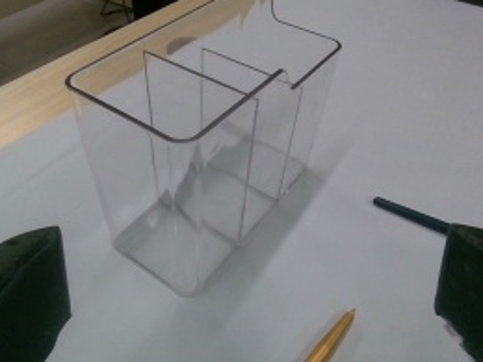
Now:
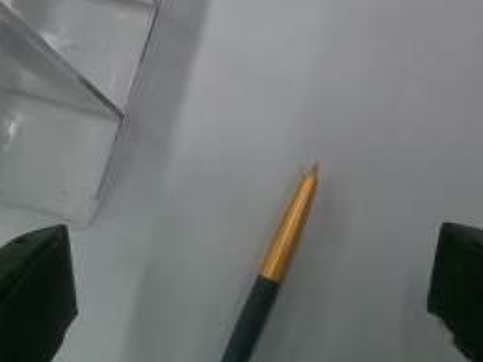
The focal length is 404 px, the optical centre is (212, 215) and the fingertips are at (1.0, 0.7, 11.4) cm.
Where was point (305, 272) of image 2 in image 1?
out of view
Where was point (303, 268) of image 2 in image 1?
out of view
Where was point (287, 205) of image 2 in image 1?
[333, 324]
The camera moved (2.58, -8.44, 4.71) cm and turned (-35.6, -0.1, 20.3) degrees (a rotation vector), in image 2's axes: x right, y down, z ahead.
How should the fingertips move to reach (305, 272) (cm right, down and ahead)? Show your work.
In image 1: out of view, so can't triangulate
Depth ≈ 13.4 cm
Right of the camera = (x - centre x) * depth / focal length = (305 - 212) * 13.4 / 404 = 3.1 cm
Down from the camera = (y - centre y) * depth / focal length = (272 - 215) * 13.4 / 404 = 1.9 cm
Offset = (right, down, depth) - fingertips = (3.1, 1.9, 13.4) - (1.0, 0.7, 11.4) = (2.1, 1.2, 2.0) cm
If I closed now, would that point be between the fingertips? no
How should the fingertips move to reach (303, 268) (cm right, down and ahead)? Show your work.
In image 1: out of view, so can't triangulate
Depth ≈ 13.4 cm
Right of the camera = (x - centre x) * depth / focal length = (303 - 212) * 13.4 / 404 = 3.0 cm
Down from the camera = (y - centre y) * depth / focal length = (268 - 215) * 13.4 / 404 = 1.8 cm
Offset = (right, down, depth) - fingertips = (3.0, 1.8, 13.4) - (1.0, 0.7, 11.4) = (2.0, 1.1, 2.0) cm
If I closed now, would that point be between the fingertips? no
